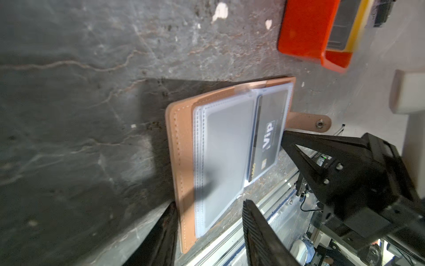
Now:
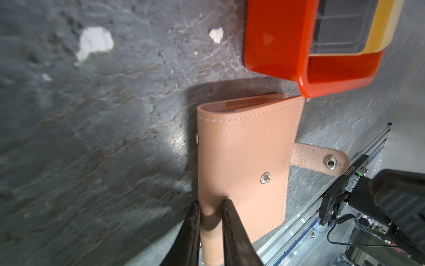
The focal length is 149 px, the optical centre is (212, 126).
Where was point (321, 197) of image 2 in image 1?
[298, 172]
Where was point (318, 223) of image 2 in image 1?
[295, 193]
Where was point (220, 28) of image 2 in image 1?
[271, 20]
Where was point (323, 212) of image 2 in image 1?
[299, 184]
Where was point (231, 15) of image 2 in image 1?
[277, 13]
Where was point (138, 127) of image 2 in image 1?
[225, 72]
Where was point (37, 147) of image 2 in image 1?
[184, 68]
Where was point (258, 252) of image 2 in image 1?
[259, 203]
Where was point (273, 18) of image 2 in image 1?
[307, 19]
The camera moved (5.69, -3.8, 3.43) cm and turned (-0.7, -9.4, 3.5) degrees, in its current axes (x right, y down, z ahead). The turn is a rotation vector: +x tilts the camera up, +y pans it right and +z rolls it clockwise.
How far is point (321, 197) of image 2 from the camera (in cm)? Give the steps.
In image 1: (298, 172)
Lens distortion: small
Without the rotation = (298, 172) rotated by (0.7, 9.4, -3.5) degrees = (337, 169)
Disparity in y = 169 - 197 = -28 px
Pixels from centre = 169 - 126 = 43 px
Depth = (focal length * move down - pixels from centre * move ahead) / disparity = (149 * (-3.8) - 43 * 3.43) / (-28) = (-566.2 - 147.49) / (-28) = -713.69 / (-28) = 25.5 cm
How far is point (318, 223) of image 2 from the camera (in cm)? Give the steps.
In image 1: (295, 193)
Lens distortion: small, but non-square pixels can throw off triangulation
Depth ~ 26.8 cm
